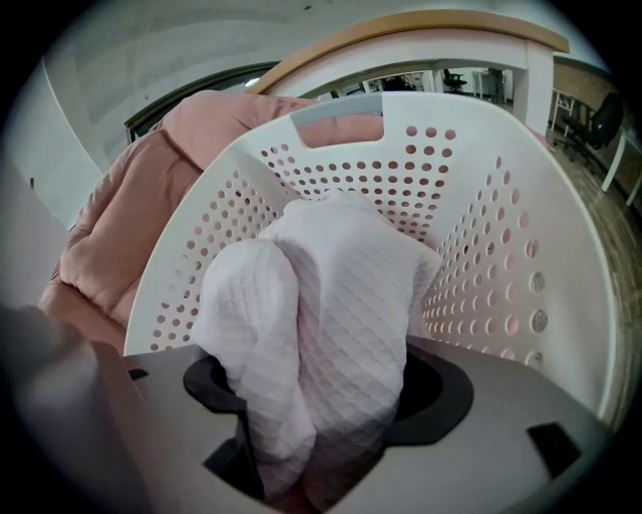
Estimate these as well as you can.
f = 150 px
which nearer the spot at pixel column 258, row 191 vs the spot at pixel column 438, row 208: spot at pixel column 438, row 208
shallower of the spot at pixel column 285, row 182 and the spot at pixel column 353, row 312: spot at pixel column 353, row 312
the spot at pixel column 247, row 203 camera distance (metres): 0.168
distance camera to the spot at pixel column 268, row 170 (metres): 0.170
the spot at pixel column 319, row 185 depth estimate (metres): 0.173
